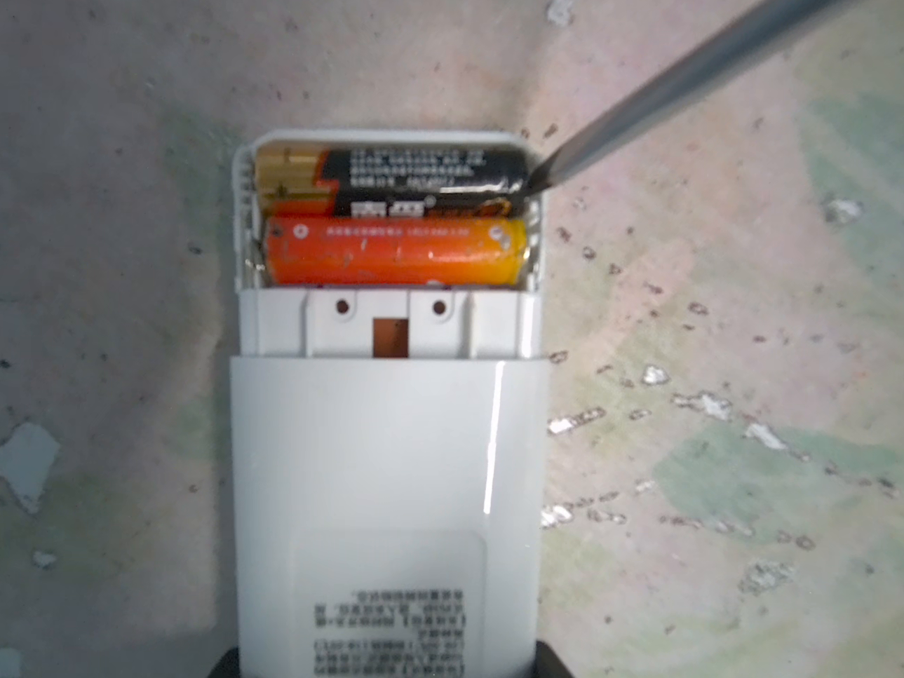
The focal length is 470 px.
how far away is the orange battery seen at (x=395, y=251) from the camera in this shot
Measure in inches. Roughly is fine.
Answer:
3 inches
how far away is the black battery seen at (x=428, y=184) from the camera in this shot
Measure in inches. Roughly is fine.
Answer:
3 inches
Calculate the gripper-frame translation, excluding approach, that aligns the gripper with the black battery seen at (x=428, y=184). Measure in inches. Roughly is fine.
Answer:
Right: 0 inches and up: 3 inches
Move the end effector until it points at the orange battery seen at (x=395, y=251) — how far in each direction, sideways and vertical? Measure in inches. Roughly is fine.
Answer:
Right: 0 inches and up: 3 inches
